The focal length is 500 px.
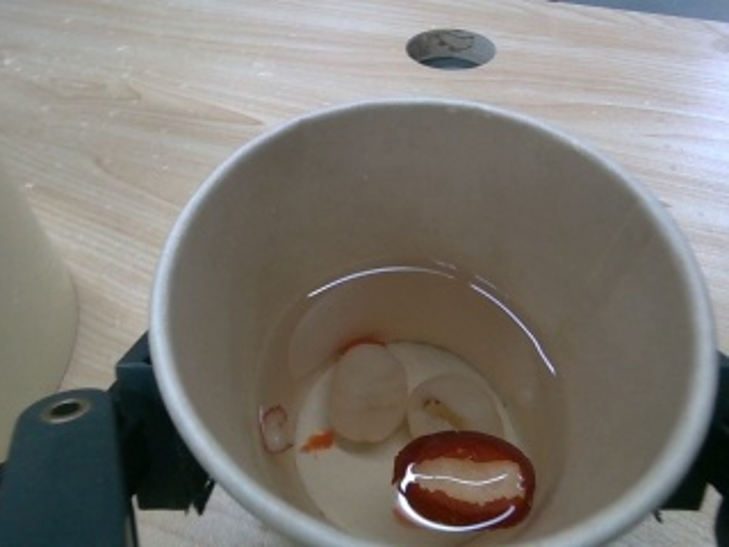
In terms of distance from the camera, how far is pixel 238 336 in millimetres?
96

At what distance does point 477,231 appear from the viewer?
11.7 centimetres

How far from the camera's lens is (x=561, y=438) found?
96 millimetres

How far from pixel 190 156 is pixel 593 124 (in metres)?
0.184

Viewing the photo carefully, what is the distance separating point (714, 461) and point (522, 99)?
0.688 ft

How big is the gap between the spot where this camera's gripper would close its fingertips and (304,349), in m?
0.030

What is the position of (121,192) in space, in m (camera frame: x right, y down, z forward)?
(-0.101, -0.034, 0.203)

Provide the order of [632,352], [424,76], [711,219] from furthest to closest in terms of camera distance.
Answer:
[424,76] > [711,219] > [632,352]

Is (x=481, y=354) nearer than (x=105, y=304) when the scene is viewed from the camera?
Yes

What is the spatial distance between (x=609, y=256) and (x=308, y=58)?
0.233 meters

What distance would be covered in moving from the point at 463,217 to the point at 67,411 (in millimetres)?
87

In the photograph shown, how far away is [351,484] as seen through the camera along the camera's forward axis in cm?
10.8

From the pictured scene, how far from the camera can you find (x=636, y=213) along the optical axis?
8.2 cm

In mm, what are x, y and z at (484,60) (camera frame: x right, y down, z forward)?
(65, -116, 269)

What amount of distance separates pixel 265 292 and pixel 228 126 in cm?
15.1

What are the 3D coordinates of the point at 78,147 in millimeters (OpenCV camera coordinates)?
(-131, -58, 224)

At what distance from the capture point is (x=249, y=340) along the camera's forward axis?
101 millimetres

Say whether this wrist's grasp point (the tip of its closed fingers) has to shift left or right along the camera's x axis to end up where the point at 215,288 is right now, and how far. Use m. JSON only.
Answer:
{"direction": "left", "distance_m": 0.034}

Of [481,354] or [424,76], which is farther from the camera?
[424,76]

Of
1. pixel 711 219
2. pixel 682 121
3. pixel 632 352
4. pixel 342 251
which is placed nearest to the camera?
pixel 632 352

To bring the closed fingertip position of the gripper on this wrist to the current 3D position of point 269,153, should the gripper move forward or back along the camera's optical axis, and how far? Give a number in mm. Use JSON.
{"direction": "back", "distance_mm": 21}

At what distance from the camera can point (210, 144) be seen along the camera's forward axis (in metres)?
0.223

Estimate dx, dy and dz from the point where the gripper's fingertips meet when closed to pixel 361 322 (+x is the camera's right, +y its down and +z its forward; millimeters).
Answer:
(-8, 5, 27)

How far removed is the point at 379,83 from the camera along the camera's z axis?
25.5 centimetres

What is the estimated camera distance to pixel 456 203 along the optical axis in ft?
0.373

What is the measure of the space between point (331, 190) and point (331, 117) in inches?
0.68

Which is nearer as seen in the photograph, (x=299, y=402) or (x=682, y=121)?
(x=299, y=402)
